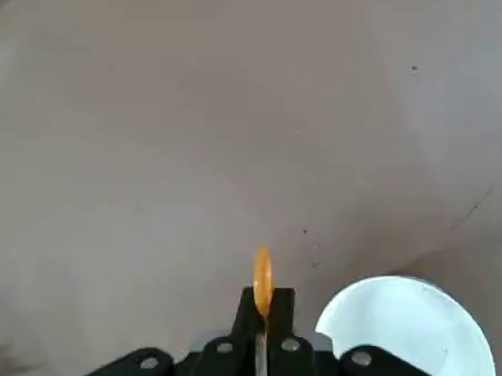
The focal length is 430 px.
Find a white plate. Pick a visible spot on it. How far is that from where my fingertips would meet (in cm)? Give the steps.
Where the fingertips would meet: at (271, 307), depth ≈ 15.6 cm
White plate: at (406, 316), depth ≈ 31.6 cm
Forward = object depth - fingertip depth = 31.6 - 15.6 = 16.0 cm
Right of the fingertips ≈ 9.1 cm
Down from the fingertips ≈ 6.3 cm
Straight-line distance = sqrt(forward^2 + right^2 + down^2) = sqrt(16.0^2 + 9.1^2 + 6.3^2) = 19.5 cm
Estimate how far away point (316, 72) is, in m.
0.353
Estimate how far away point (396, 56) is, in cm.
33.0
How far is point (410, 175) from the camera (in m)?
0.327
